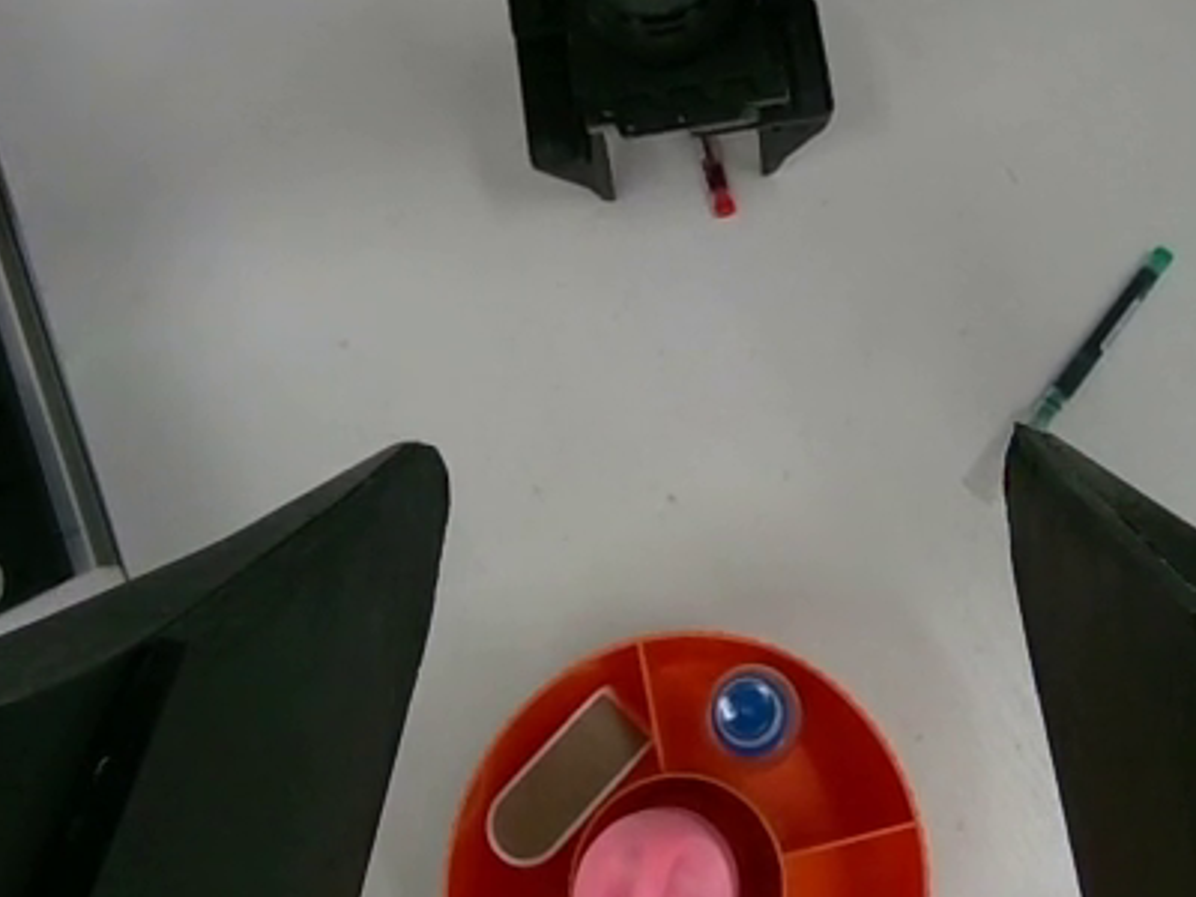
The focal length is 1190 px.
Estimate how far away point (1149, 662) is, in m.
0.095
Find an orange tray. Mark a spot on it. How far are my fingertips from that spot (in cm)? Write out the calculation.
Where the fingertips would meet: pixel (724, 463), depth ≈ 14.9 cm
Orange tray: pixel (835, 796), depth ≈ 38.3 cm
Ahead = object depth - fingertip depth = 38.3 - 14.9 = 23.4 cm
Right of the fingertips ≈ 2.8 cm
Down from the fingertips ≈ 13.9 cm
Straight-line distance = √(ahead² + right² + down²) = √(23.4² + 2.8² + 13.9²) = 27.4 cm
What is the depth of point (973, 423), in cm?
50.6
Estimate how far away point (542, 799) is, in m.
0.391
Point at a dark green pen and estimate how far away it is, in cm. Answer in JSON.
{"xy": [1140, 285], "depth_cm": 52.3}
